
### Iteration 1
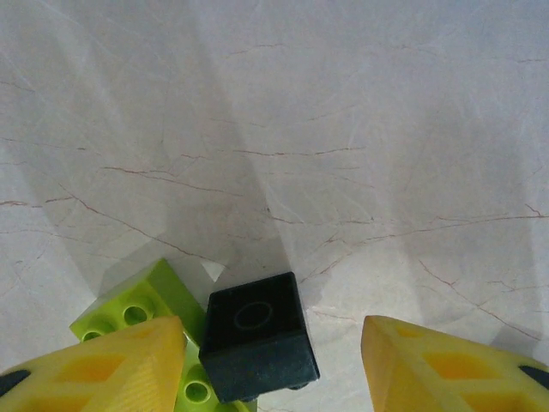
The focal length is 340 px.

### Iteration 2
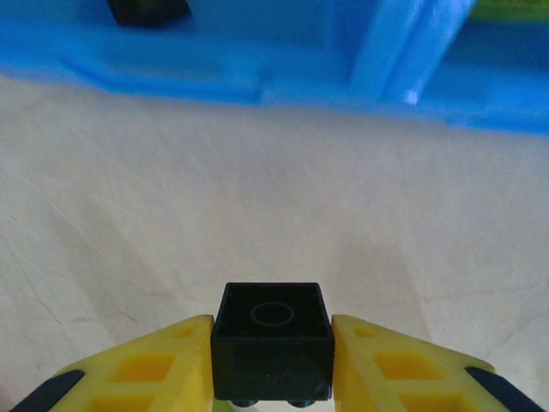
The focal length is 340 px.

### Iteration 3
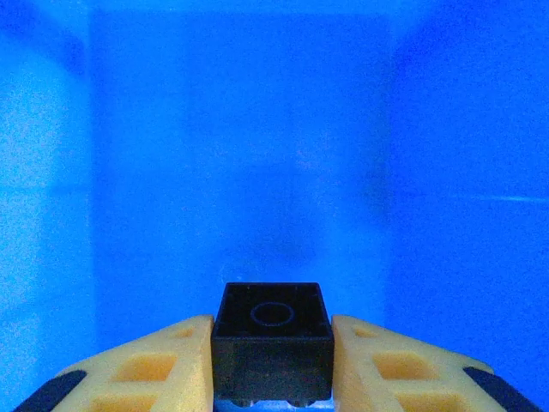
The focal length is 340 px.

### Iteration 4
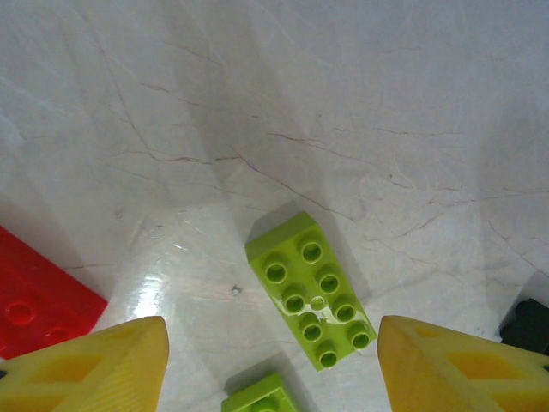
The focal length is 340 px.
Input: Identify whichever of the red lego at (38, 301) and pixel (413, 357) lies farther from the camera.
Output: The red lego at (38, 301).
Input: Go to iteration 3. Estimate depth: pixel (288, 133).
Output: 13.9 centimetres.
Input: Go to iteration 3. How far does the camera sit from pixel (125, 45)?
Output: 13.3 centimetres.
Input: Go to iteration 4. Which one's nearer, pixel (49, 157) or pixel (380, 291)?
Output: Pixel (49, 157).
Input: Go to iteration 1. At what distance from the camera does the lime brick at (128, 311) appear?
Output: 10.4 centimetres.
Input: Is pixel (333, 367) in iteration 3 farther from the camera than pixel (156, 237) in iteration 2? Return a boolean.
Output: False
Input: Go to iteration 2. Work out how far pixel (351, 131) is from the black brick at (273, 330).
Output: 11.9 centimetres.
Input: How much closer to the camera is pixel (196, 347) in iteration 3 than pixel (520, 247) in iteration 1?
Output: 5.2 centimetres.
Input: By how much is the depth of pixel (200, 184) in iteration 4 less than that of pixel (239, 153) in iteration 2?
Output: 3.4 centimetres.
